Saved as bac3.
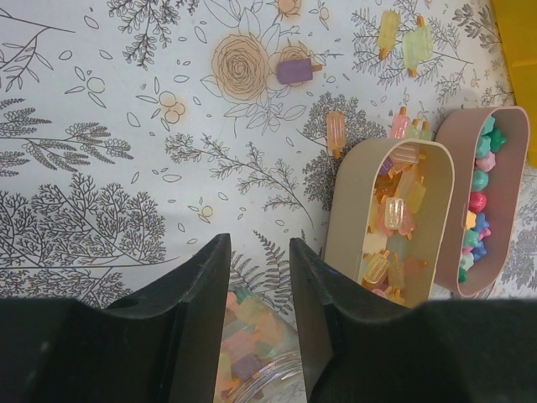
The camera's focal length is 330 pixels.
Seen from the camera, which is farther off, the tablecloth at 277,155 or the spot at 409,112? The spot at 409,112 is more distant.
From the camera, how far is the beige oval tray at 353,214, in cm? The beige oval tray at 353,214 sits about 23.7 centimetres away.
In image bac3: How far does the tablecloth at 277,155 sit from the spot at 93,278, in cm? About 13.9 centimetres apart.
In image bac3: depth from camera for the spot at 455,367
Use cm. It's roughly 3.0 centimetres from the lens.
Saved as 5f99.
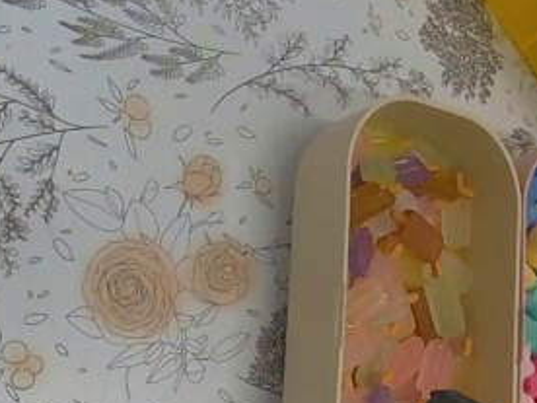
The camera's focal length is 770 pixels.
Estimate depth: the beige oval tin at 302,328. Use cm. Around 30.8 centimetres.
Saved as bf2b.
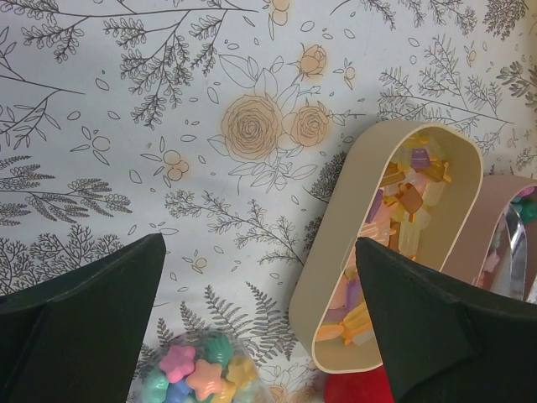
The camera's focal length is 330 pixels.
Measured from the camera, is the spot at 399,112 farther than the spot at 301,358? No.
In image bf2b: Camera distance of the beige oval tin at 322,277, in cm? That's 22.2 centimetres.
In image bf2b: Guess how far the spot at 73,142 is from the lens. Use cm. Somewhere near 16.4 centimetres.
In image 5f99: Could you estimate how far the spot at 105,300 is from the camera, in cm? Looks like 28.4 centimetres.
